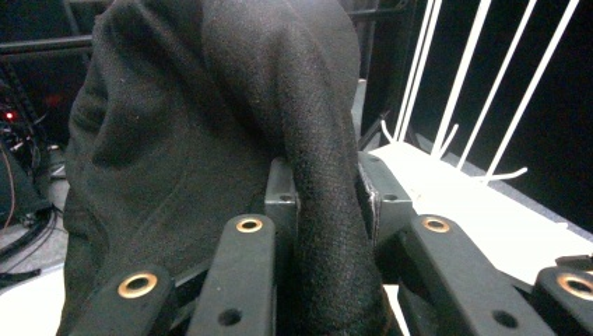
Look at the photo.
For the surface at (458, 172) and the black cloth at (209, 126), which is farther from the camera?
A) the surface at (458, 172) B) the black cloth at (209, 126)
A)
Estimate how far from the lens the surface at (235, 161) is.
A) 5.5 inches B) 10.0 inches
A)
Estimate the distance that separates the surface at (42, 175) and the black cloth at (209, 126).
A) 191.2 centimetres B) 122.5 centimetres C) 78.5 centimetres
A)
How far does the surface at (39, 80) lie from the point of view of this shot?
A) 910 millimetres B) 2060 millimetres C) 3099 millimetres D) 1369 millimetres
D)
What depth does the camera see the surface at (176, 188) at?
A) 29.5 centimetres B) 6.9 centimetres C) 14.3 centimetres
C)
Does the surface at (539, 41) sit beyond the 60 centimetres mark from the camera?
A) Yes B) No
A)
